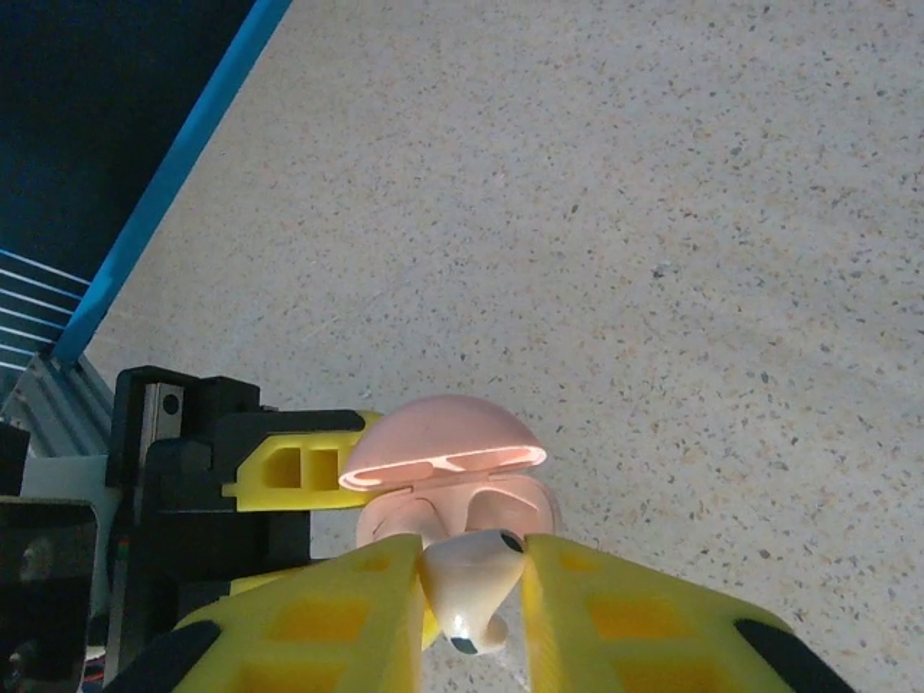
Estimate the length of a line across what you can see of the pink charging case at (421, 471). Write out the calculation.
Physical size ≈ 4.7 cm
Edge pixels: (339, 479), (542, 460)
Size in the image = sqrt((542 - 339)^2 + (479 - 460)^2) = 204 px
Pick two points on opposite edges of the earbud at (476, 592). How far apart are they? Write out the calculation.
Physical size ≈ 1.3 cm
Edge pixels: (428, 599), (512, 588)
Size in the image = sqrt((512 - 428)^2 + (599 - 588)^2) = 85 px
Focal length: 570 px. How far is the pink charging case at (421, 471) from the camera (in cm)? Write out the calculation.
Distance = focal length * physical size / size in the image = 570 * 4.7 / 204 = 13.1 cm
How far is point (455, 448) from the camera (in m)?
0.121
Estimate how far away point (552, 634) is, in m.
0.064
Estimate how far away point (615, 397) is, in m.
0.278
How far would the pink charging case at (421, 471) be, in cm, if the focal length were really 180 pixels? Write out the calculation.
Distance = focal length * physical size / size in the image = 180 * 4.7 / 204 = 4.1 cm
